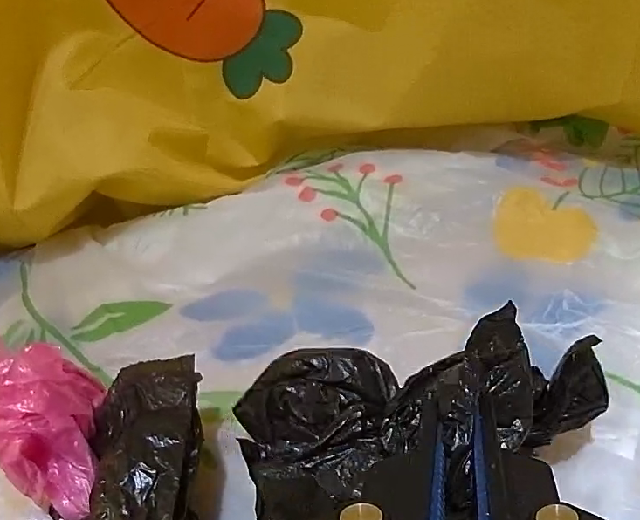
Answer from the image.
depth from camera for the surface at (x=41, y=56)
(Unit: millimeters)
The depth is 279 millimeters.
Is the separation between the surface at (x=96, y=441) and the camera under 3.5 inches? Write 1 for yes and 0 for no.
0
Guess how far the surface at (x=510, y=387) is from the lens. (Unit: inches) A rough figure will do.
Depth: 5 inches.
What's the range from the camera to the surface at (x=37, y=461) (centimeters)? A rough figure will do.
Around 16 centimeters.
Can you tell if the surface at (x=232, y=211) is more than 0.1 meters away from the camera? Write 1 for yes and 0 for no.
1
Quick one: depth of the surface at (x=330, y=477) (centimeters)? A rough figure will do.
Looks like 14 centimeters.
